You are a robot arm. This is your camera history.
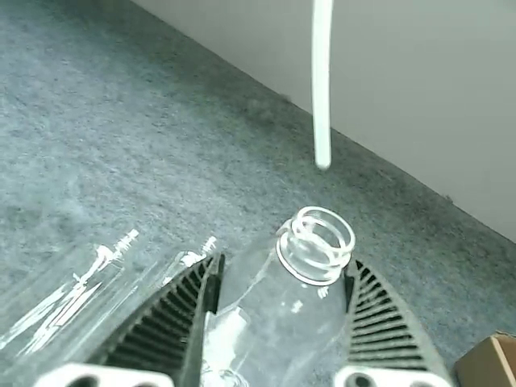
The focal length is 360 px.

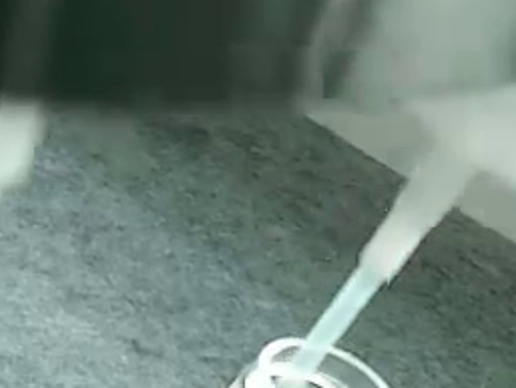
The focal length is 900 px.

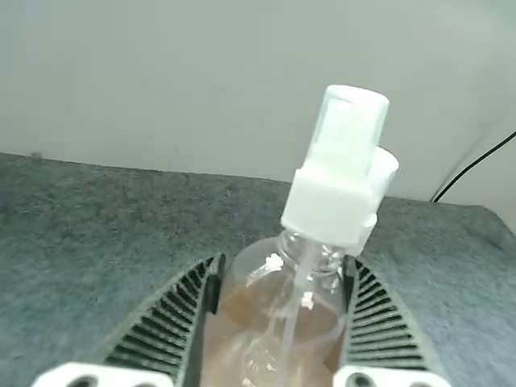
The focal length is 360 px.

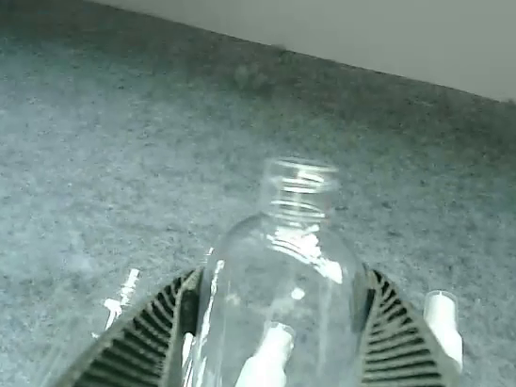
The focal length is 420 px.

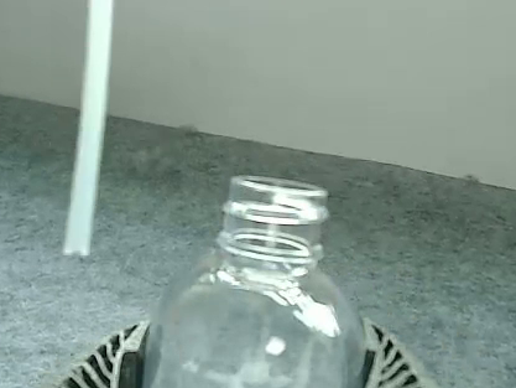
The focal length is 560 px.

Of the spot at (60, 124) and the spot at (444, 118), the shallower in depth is the spot at (444, 118).
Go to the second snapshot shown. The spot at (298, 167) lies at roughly 45.6 centimetres from the camera.
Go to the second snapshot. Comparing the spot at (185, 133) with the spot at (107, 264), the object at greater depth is the spot at (185, 133).
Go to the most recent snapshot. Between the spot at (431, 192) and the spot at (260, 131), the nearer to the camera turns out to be the spot at (431, 192).
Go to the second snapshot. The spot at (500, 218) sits 47.7 centimetres from the camera.
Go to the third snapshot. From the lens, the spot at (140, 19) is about 26.6 centimetres away.
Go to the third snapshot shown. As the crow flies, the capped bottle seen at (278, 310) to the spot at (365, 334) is 2.5 centimetres.
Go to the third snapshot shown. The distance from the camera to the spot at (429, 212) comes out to 41.6 centimetres.
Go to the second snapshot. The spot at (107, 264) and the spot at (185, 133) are 12.4 centimetres apart.
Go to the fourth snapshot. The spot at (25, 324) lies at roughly 24.5 centimetres from the camera.
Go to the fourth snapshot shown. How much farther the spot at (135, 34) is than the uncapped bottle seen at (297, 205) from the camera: 40.7 centimetres.
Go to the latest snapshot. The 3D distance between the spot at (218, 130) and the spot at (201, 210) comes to 13.6 centimetres.
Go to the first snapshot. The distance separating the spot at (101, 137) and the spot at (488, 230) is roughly 42.1 centimetres.
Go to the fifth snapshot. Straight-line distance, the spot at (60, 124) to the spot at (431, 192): 34.1 centimetres.
